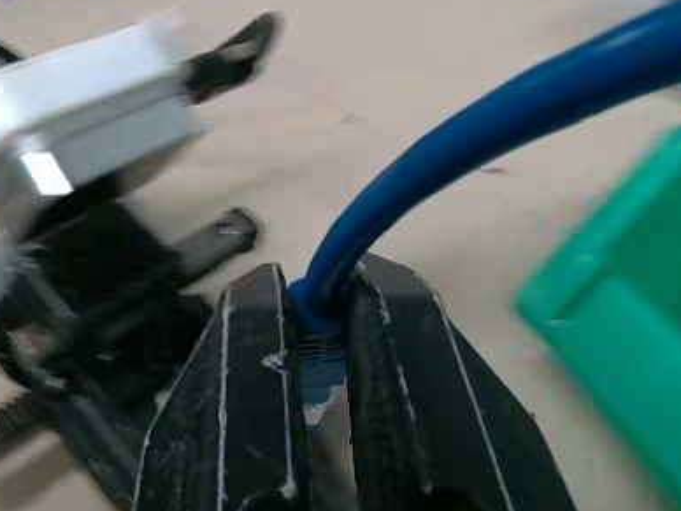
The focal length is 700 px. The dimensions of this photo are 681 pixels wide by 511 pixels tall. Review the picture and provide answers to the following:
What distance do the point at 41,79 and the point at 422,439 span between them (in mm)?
105

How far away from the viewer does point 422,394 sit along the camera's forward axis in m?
0.069

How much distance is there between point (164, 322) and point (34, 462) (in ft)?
0.188

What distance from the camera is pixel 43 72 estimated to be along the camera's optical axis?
0.425ft

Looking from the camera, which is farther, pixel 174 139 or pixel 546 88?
pixel 174 139

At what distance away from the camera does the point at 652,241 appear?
0.593ft

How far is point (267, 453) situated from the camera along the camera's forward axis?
61 millimetres

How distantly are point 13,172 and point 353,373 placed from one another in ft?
0.289

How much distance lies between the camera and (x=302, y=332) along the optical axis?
0.092m

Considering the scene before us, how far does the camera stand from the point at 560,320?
186 millimetres

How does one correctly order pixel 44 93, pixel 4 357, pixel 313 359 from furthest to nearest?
pixel 4 357 > pixel 44 93 > pixel 313 359

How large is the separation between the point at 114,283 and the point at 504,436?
11.2 cm

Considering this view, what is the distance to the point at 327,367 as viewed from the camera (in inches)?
3.76

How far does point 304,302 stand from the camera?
0.088 meters

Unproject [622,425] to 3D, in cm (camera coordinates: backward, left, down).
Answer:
(-17.1, -6.4, 3.9)

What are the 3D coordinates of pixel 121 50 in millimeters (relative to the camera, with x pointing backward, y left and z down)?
(-140, 46, -43)

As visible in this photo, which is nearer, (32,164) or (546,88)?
(546,88)
